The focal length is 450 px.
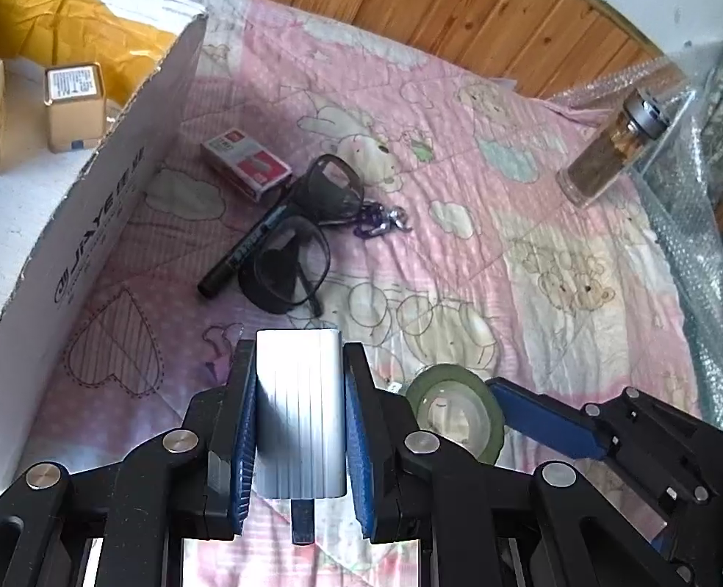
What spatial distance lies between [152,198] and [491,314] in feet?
0.98

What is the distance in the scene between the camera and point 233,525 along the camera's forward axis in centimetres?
6.9

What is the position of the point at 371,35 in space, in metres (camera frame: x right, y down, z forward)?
(0.023, -0.349, 0.549)

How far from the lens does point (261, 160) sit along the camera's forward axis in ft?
1.09

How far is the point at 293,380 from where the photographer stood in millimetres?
105

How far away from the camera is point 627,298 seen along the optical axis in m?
0.54

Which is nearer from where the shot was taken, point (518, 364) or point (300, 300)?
point (300, 300)

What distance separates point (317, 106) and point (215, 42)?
0.443 ft

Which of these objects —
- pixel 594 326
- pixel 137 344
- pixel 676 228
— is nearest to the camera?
pixel 137 344

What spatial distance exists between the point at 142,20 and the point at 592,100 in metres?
0.76

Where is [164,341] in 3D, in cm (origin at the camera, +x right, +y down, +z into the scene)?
(-11.8, 3.1, 25.7)

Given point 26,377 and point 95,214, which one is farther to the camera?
point 95,214

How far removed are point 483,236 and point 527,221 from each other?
0.09 meters

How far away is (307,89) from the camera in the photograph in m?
0.42

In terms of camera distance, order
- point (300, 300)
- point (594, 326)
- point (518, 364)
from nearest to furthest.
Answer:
point (300, 300) < point (518, 364) < point (594, 326)

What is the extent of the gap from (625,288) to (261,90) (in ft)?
1.71

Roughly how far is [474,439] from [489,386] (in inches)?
0.93

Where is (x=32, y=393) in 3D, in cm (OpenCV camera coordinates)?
(-15.8, 5.5, 17.8)

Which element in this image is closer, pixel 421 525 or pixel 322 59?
pixel 421 525

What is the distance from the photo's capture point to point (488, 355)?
371 mm

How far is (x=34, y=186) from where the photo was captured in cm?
25.3

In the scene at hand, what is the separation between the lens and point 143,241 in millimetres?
280

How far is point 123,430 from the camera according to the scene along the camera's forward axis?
0.22 m
